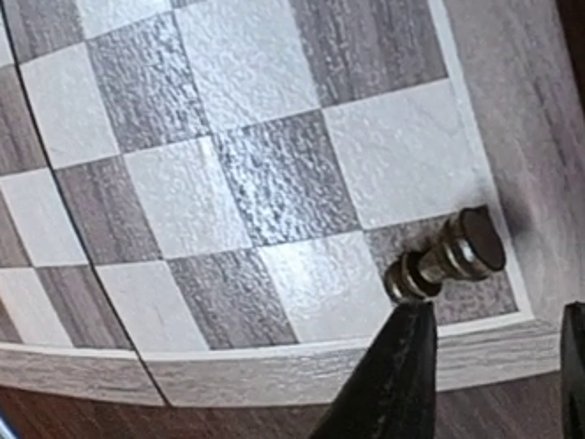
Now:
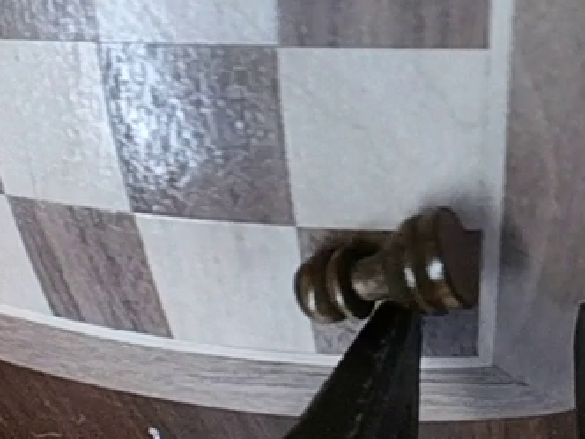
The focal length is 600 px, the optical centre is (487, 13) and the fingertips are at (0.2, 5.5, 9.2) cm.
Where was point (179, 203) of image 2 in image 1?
[284, 233]
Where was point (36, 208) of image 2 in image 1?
[188, 264]
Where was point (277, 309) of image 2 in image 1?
[369, 300]
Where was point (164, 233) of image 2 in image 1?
[279, 257]
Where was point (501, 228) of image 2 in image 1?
[499, 200]
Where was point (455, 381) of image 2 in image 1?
[510, 338]
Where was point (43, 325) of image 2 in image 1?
[203, 361]
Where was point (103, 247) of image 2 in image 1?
[239, 280]
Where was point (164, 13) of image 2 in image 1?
[249, 105]
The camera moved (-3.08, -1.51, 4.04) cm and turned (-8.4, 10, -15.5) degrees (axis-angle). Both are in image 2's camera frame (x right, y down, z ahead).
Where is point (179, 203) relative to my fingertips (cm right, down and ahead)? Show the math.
In image 1: (284, 233)
Lens distortion: large, but it has little effect on this depth
Without the rotation = (284, 233) rotated by (8.4, -10, 15.5) degrees = (126, 74)
Parallax in y = 74 - 203 = -129 px
Pixels from centre = 74 - 13 = 61 px
Depth = (focal length * move down - pixels from centre * move ahead) / parallax = (600 * (-1.51) - 61 * 4.04) / (-129) = (-906 - 246.44) / (-129) = -1152.44 / (-129) = 8.9 cm
Right of the camera ≈ -5.2 cm
Down from the camera ≈ 3.2 cm
Offset = (right, down, depth) - fingertips = (-5.2, 3.2, 8.9) - (0.2, 5.5, 9.2) = (-5.4, -2.3, -0.3) cm
Would the fingertips close on that exact spot? no
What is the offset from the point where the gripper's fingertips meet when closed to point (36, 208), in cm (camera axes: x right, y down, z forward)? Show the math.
In image 1: (188, 264)
Lens distortion: too large to triangulate
Depth by eye ≈ 8.4 cm
Right of the camera ≈ -8.3 cm
Down from the camera ≈ 3.6 cm
Offset = (right, down, depth) - fingertips = (-8.3, 3.6, 8.4) - (0.2, 5.5, 9.2) = (-8.5, -1.9, -0.8) cm
Would the fingertips close on that exact spot? no
